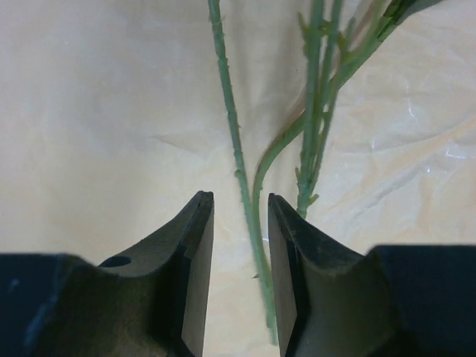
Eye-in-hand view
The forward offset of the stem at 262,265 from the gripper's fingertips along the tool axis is 0.4 in.
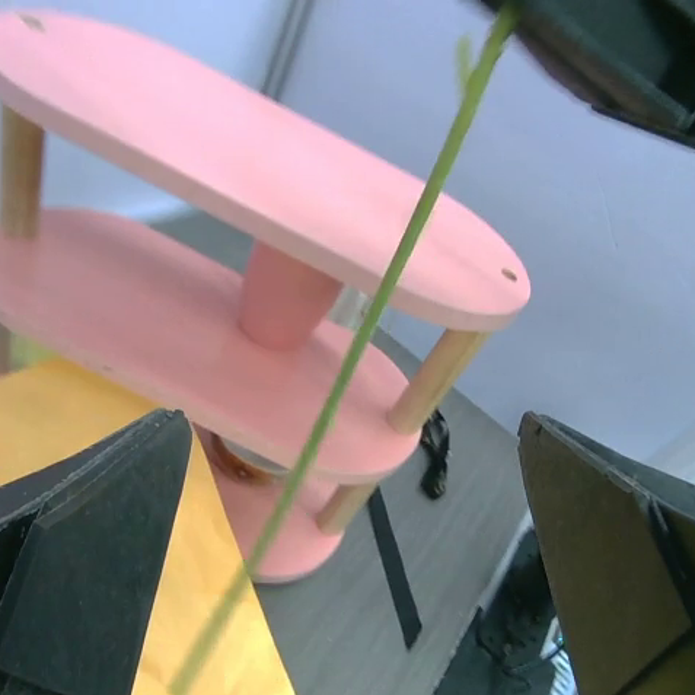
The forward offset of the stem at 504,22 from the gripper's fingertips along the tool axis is 3.9 in.
